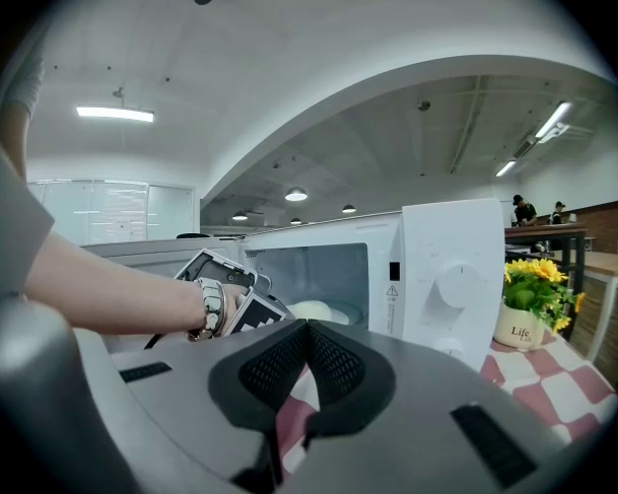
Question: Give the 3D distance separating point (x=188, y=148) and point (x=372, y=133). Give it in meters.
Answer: 3.830 m

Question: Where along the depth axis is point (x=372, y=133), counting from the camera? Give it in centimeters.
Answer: 241.8 cm

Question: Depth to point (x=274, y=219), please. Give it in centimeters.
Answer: 587.5 cm

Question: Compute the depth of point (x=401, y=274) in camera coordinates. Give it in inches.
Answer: 6.2 in

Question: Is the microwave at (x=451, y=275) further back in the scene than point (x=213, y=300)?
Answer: no

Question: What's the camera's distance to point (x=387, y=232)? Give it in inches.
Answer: 6.6 in

